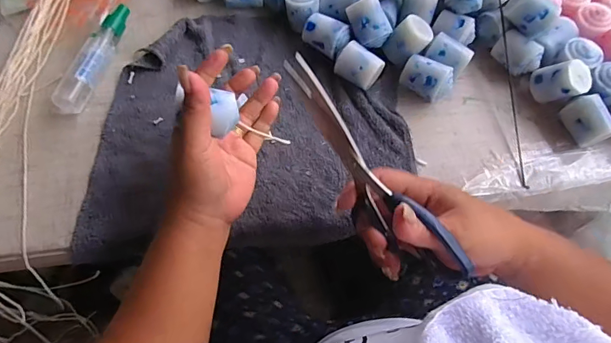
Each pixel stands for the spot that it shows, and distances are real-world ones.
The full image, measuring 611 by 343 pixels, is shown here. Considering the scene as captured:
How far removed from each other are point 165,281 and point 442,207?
20.8cm

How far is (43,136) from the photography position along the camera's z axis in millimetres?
409

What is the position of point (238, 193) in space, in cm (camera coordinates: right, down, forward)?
(-5.5, 1.8, 33.4)

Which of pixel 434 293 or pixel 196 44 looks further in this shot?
pixel 434 293

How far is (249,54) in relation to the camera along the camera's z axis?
0.446m

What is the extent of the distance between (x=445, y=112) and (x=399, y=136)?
2.45 inches

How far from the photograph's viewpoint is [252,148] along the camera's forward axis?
360mm

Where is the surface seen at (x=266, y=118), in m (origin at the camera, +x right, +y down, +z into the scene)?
(-0.035, -0.048, 0.365)

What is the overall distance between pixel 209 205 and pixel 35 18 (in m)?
0.336

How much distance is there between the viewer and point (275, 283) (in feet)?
1.850

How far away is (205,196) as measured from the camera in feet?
0.981

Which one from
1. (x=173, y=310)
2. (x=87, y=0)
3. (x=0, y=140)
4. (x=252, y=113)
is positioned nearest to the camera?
(x=173, y=310)

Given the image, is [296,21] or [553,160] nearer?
[553,160]

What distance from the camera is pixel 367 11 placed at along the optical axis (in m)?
0.413

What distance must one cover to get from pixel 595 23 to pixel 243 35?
37.7 centimetres

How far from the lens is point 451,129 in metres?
0.420

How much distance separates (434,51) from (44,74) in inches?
16.35

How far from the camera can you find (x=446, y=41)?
0.419m

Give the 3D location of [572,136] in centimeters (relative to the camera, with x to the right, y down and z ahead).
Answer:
(27.1, -3.5, 41.1)

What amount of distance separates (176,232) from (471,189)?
10.93 inches

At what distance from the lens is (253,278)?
550 millimetres

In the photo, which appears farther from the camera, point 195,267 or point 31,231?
point 31,231

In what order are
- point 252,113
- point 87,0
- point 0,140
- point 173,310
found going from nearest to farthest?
point 173,310 → point 252,113 → point 0,140 → point 87,0
